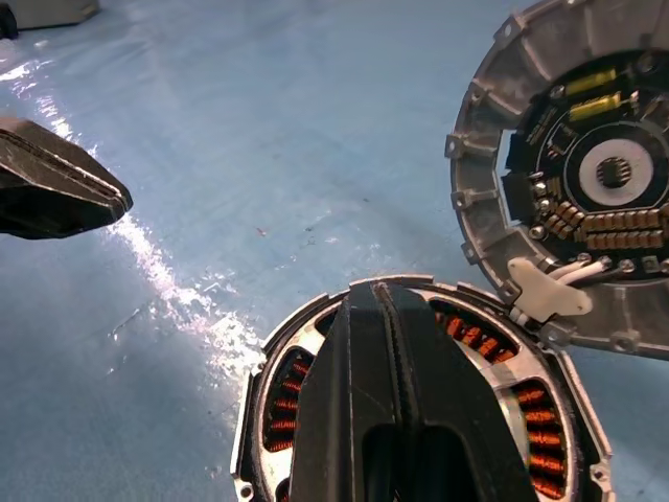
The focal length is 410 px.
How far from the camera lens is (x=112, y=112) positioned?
35.5 cm

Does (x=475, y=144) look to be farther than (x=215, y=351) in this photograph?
No

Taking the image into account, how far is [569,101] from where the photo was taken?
10.9 cm

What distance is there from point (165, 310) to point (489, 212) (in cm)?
14.7

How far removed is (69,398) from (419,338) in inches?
6.31

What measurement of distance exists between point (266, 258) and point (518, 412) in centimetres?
13.4

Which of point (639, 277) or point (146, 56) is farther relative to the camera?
point (146, 56)

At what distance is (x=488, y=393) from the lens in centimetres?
6.6

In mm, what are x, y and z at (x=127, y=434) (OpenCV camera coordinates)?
(-76, 69, 153)

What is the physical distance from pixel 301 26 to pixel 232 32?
0.079 m

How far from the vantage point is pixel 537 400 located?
0.386ft

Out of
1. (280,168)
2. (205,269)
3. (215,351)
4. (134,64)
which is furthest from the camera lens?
(134,64)

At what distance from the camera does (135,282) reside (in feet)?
0.684

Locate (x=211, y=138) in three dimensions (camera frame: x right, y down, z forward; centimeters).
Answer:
(-8.5, -8.2, 29.9)

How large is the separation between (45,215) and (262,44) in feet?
1.201

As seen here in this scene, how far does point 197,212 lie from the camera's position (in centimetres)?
24.1

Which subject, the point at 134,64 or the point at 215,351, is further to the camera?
the point at 134,64

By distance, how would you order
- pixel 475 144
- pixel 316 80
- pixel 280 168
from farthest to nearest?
pixel 316 80
pixel 280 168
pixel 475 144

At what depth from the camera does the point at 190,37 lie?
18.32 inches

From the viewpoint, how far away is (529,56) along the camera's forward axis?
110 millimetres

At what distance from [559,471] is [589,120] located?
91 mm

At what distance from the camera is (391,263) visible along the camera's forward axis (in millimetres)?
202

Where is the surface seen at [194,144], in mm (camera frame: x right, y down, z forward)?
(-96, -76, 296)
